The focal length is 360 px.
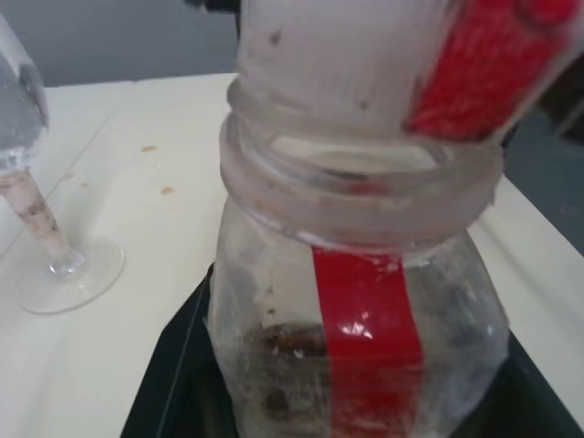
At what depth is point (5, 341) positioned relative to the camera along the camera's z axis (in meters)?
0.212

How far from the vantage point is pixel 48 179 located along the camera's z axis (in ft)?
1.148

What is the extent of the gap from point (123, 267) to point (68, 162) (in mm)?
193

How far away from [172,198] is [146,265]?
0.073 meters

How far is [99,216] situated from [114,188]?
0.042 m

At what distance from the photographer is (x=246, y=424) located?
63 mm

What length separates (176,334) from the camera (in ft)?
0.219

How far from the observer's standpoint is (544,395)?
6.2 cm

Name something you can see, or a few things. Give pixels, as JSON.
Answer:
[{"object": "red label strip", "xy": [365, 338]}]

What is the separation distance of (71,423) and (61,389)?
0.074ft

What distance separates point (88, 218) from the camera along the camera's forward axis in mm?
297

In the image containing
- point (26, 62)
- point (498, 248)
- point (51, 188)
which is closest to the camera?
point (26, 62)

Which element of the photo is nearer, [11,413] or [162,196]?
[11,413]

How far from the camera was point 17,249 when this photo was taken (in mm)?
270

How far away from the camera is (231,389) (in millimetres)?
64

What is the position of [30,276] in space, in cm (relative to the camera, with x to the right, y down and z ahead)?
(-18.4, 3.9, 24.9)

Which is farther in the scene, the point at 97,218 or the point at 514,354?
the point at 97,218

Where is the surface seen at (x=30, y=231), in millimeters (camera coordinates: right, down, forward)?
(-165, 7, 223)
